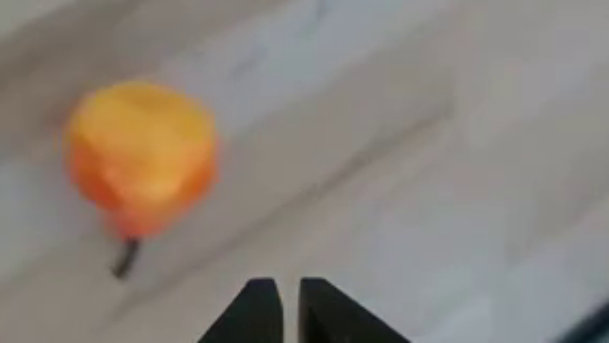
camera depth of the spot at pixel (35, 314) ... 154 mm
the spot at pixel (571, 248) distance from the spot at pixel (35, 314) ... 183 mm
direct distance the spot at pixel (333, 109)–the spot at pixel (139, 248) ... 62 mm
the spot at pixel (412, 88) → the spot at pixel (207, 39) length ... 64 mm
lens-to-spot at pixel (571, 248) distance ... 251 mm
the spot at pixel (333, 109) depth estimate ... 183 mm
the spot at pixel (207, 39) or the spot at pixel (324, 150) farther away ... the spot at pixel (324, 150)
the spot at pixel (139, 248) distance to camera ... 163 mm
